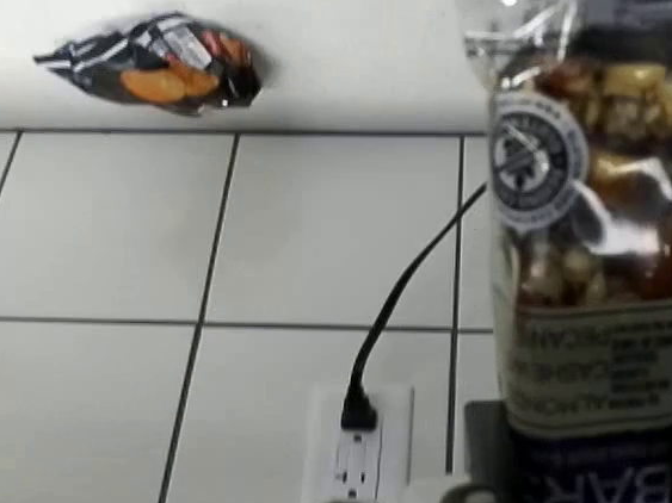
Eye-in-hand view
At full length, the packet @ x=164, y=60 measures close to 15.1 cm.
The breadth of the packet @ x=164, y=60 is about 6.9 cm.
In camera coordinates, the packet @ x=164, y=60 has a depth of 65.9 cm.
